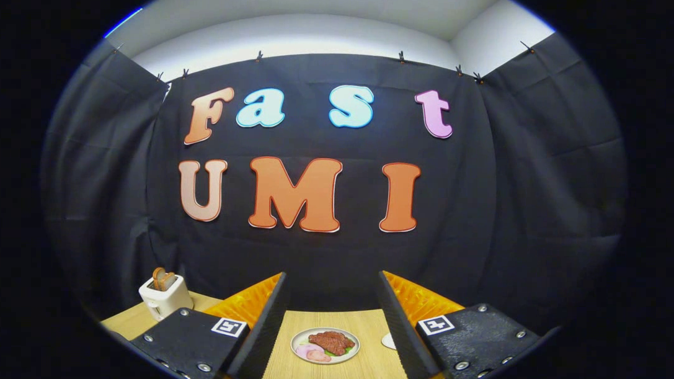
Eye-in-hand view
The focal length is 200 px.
point (x=195, y=249) depth (from camera) - 78.1 centimeters
camera-to-point (x=281, y=261) distance - 77.1 centimeters
point (x=217, y=159) depth from viewpoint - 78.4 centimeters
point (x=227, y=142) camera range - 78.6 centimeters
distance from camera to point (x=253, y=75) - 80.6 centimeters
